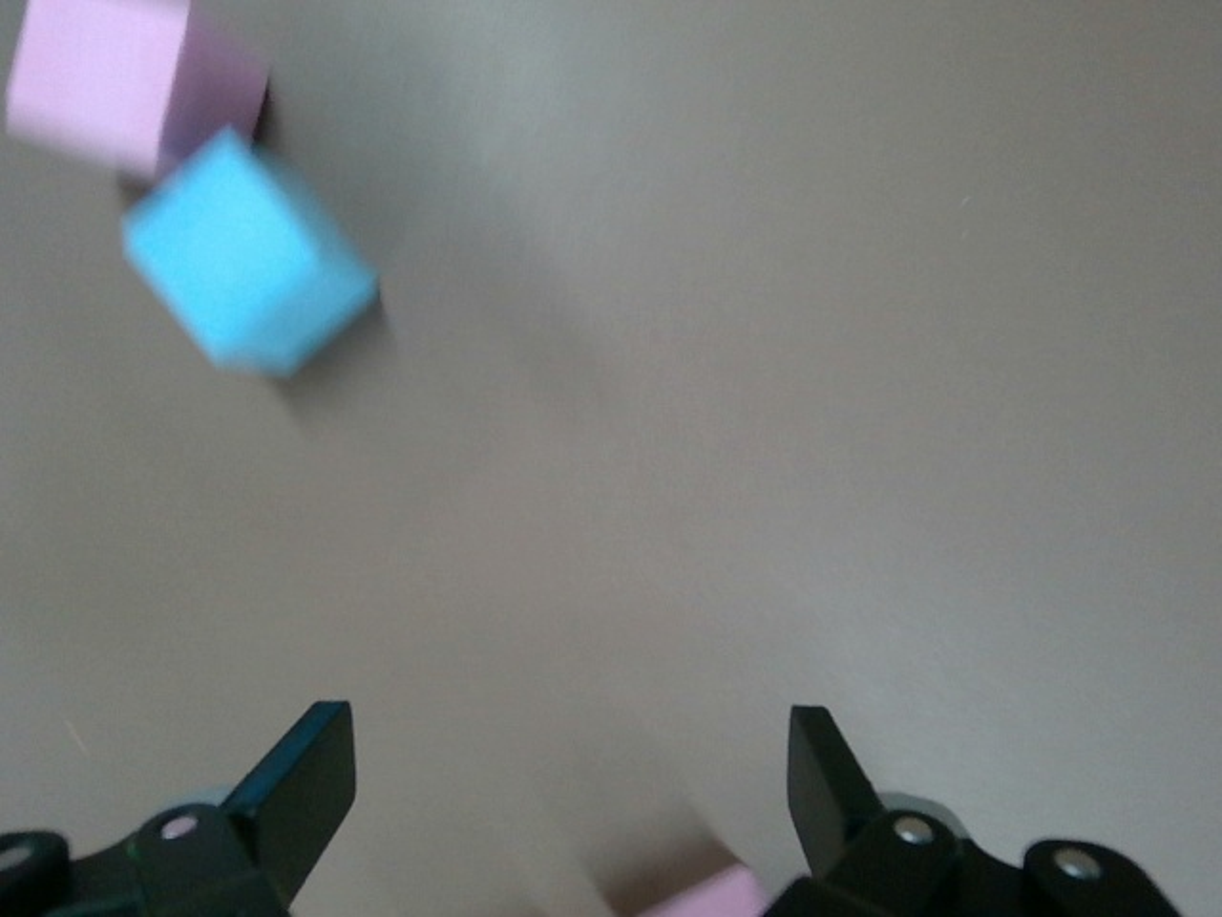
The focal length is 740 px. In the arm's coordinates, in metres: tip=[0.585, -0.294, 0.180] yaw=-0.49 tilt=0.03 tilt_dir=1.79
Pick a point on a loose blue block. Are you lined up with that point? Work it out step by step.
Loose blue block: pixel (247, 251)
Spot straight below the gripper: (605, 573)
Error right in the picture ≈ -0.133 m
Error up in the picture ≈ 0.141 m
Picture right, in the arm's axes = (cos(yaw), sin(yaw)) = (cos(-0.49), sin(-0.49)) = (0.882, -0.471)
Picture up, in the arm's axes = (-sin(yaw), cos(yaw)) = (0.471, 0.882)
Move = error right × picture right + error up × picture up = -0.133 × (0.882, -0.471) + 0.141 × (0.471, 0.882) = (-0.051, 0.187) m
Target = tip + move = (0.585, -0.294) + (-0.051, 0.187) = (0.534, -0.107) m
Length of the move = √((-0.051)² + 0.187²) = 0.194 m
Lined up (within 0.02 m)? 0.194 ≥ 0.02, so no
